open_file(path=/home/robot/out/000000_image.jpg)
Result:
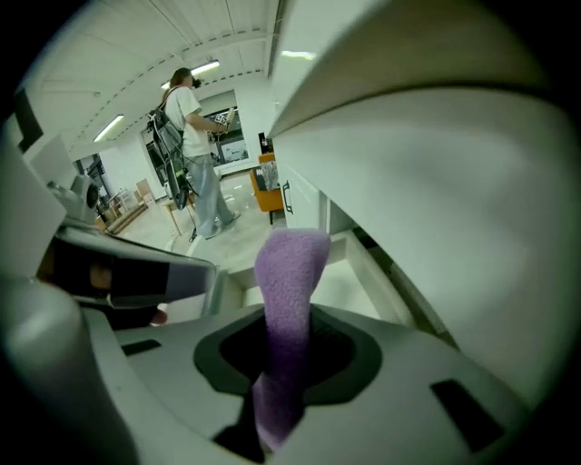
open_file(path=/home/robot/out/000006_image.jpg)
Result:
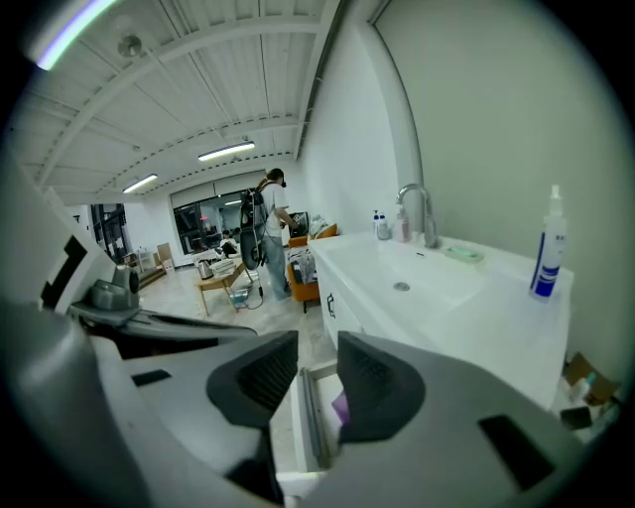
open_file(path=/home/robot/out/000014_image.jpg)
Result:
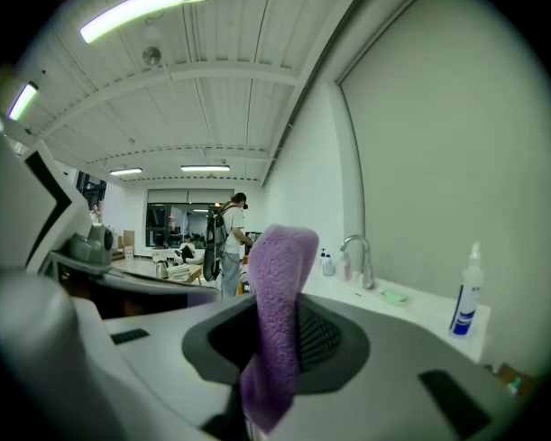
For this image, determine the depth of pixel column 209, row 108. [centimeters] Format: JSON {"value_cm": 163.3}
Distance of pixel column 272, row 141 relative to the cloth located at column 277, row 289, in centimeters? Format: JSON {"value_cm": 296.8}
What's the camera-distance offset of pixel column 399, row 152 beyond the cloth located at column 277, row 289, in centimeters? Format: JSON {"value_cm": 46.9}
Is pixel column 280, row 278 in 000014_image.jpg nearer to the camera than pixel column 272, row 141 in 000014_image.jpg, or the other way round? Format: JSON {"value": "pixel column 280, row 278 in 000014_image.jpg"}
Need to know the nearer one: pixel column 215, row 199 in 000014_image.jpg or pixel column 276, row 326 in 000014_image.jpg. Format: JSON {"value": "pixel column 276, row 326 in 000014_image.jpg"}
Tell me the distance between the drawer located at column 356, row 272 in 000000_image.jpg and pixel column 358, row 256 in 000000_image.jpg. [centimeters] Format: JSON {"value_cm": 3.5}
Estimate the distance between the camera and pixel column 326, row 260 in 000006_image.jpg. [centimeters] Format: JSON {"value_cm": 52.1}
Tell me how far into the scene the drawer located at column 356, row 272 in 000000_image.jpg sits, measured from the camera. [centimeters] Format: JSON {"value_cm": 20.4}
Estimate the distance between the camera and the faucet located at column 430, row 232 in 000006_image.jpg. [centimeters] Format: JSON {"value_cm": 49.6}
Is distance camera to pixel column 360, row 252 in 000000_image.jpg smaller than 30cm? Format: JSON {"value": true}
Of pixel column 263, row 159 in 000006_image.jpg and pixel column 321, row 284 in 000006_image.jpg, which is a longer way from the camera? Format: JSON {"value": "pixel column 263, row 159 in 000006_image.jpg"}
